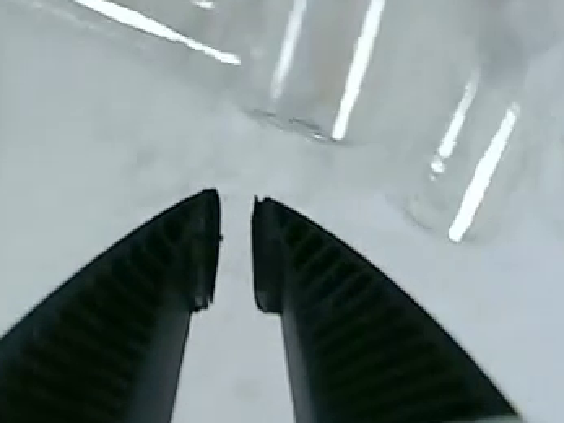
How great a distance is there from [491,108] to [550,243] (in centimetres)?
6.7

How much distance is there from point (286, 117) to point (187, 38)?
0.044m

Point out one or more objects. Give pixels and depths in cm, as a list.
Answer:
- bottles (338, 28): 24.5 cm

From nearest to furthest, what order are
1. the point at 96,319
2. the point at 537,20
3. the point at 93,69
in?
1. the point at 96,319
2. the point at 93,69
3. the point at 537,20

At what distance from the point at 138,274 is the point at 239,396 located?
16.5cm

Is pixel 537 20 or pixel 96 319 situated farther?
pixel 537 20

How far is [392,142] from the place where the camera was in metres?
0.265

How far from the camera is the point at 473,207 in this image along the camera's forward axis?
286mm

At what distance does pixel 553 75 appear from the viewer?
0.283 metres

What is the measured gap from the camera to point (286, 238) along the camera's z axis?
130 millimetres

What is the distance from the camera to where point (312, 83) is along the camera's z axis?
0.811 feet

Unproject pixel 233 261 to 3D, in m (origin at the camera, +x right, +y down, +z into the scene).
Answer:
(-0.017, 0.017, 0.256)

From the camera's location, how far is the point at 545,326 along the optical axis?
0.317 meters

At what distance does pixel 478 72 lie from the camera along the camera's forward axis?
27.0cm

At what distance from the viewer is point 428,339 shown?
104 mm

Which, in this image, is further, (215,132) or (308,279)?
(215,132)

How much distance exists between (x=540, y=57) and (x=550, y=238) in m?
0.075

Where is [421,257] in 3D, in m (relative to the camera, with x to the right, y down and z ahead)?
(0.054, 0.018, 0.284)
